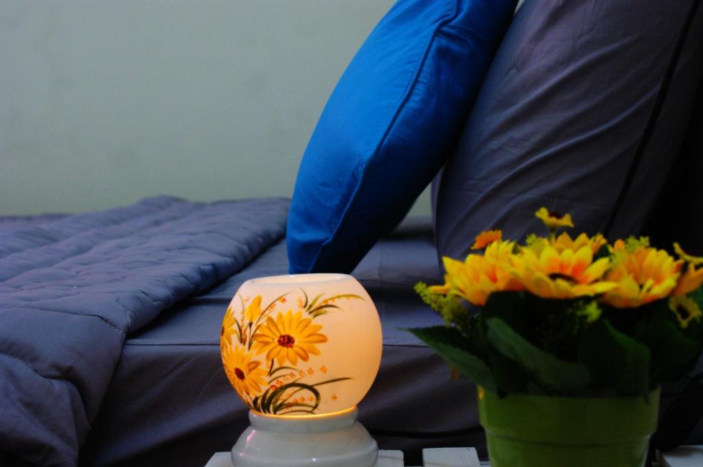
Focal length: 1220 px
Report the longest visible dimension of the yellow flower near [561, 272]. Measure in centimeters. 6.4cm
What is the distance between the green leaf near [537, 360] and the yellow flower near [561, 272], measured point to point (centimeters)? 5.6cm
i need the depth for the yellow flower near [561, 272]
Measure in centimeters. 75.1cm
